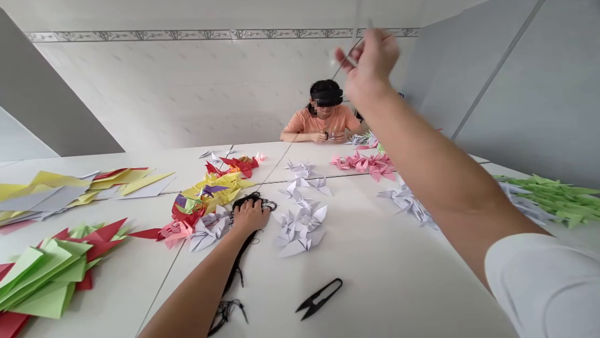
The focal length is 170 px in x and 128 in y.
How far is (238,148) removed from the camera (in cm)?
109.7

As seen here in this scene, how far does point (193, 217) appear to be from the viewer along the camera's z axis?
17.73 inches

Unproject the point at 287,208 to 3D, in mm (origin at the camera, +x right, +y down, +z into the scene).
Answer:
(-42, 168, 541)

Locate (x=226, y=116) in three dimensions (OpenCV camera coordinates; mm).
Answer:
(-849, -809, 1967)

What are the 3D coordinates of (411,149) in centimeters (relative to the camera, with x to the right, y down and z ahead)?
(14.2, -3.3, 22.3)

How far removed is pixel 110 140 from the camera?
60.48 inches

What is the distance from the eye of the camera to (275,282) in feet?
1.08

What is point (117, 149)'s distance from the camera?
5.379 ft

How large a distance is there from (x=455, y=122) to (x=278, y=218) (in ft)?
6.18

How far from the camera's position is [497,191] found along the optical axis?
198mm

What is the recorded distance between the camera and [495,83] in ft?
3.81

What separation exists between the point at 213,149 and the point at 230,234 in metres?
0.90

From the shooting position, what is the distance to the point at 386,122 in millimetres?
232

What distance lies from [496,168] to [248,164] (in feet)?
3.41

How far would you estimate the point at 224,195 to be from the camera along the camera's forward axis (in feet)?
1.92

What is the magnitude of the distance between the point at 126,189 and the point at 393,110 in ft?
3.19

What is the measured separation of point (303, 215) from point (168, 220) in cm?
41.3

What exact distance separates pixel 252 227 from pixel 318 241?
167mm
